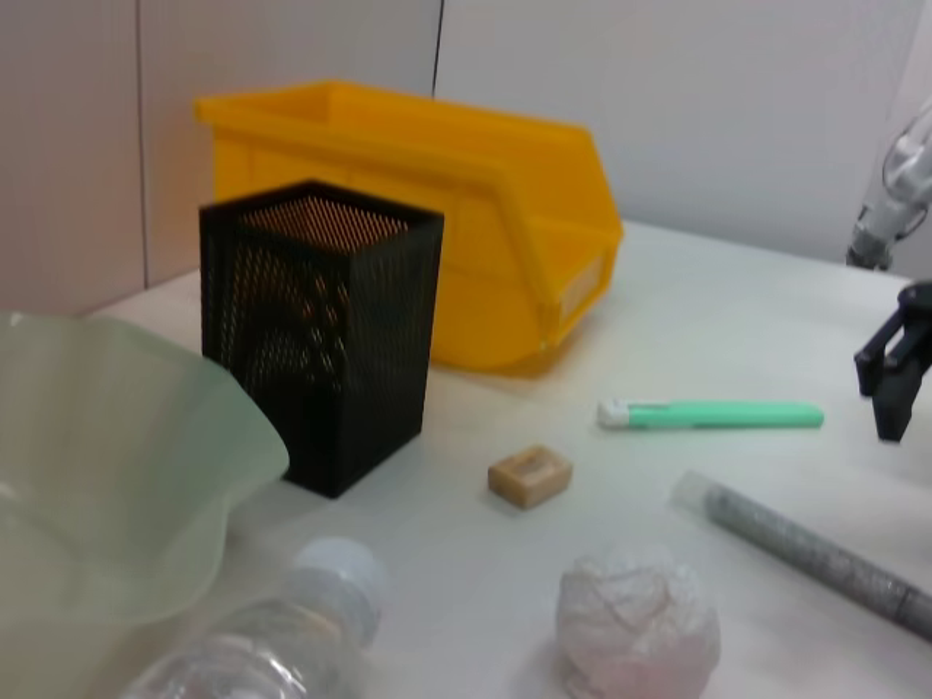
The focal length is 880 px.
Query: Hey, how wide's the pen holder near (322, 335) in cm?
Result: about 9.9 centimetres
